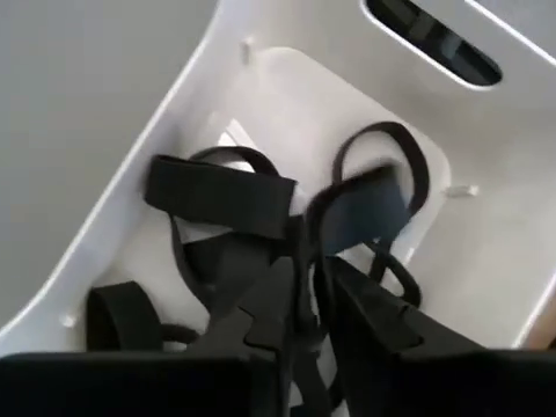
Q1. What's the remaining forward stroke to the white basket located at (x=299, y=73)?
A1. 0.103 m

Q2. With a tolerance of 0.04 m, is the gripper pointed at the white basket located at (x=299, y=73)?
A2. nope

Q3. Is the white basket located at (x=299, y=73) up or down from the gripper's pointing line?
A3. up

